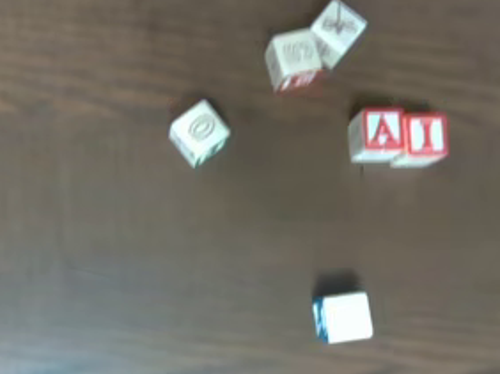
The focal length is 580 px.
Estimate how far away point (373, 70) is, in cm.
43.8
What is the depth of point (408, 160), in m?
0.415
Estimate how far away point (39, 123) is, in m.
0.424
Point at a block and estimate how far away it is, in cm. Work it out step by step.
Position in the image: (199, 132)
Endpoints: (179, 148), (220, 117)
Span in pixels = √((220 − 179)² + (148 − 117)²) = 51 px
Physical span ≈ 3.6 cm
Distance from the camera = focal length × physical span ÷ span in pixels = 580 × 3.6 ÷ 51 = 40.9 cm
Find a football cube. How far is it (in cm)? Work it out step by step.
Position in the image: (341, 311)
Endpoints: (317, 321), (369, 314)
Span in pixels = √((369 − 317)² + (321 − 314)²) = 52 px
Physical span ≈ 3.5 cm
Distance from the camera = focal length × physical span ÷ span in pixels = 580 × 3.5 ÷ 52 = 39.0 cm
